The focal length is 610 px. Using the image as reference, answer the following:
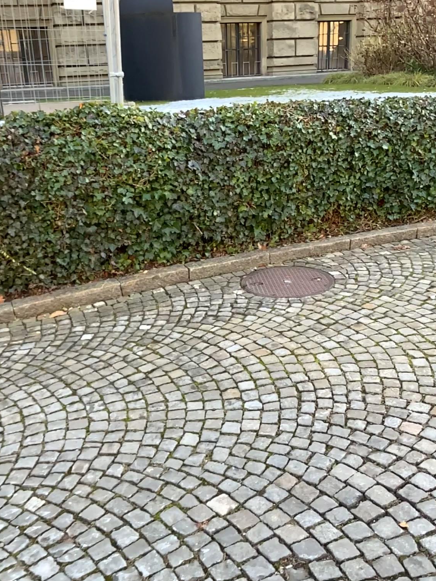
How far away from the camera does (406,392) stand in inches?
127

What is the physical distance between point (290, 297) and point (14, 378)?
2.04 metres

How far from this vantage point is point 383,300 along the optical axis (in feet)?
14.6

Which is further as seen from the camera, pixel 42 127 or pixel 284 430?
pixel 42 127

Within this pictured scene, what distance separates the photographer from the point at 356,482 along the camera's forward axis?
102 inches

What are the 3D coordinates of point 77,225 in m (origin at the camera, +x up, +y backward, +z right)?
(0.52, -4.85, -1.12)

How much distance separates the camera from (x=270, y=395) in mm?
3296

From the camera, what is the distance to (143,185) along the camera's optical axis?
4.97m

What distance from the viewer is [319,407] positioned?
3152mm

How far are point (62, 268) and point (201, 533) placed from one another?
3014 mm

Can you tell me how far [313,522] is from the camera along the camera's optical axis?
2.37m

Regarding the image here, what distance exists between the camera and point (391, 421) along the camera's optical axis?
298 centimetres

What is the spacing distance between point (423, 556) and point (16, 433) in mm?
2009

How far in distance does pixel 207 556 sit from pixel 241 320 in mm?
2169

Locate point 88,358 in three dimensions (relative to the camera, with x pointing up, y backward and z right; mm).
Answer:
(-432, -3887, -825)

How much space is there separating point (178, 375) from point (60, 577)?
155cm

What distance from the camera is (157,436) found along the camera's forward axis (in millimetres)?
3019

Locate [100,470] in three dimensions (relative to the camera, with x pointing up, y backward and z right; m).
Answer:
(-0.82, -2.78, -0.54)

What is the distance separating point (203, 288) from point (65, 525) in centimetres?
265
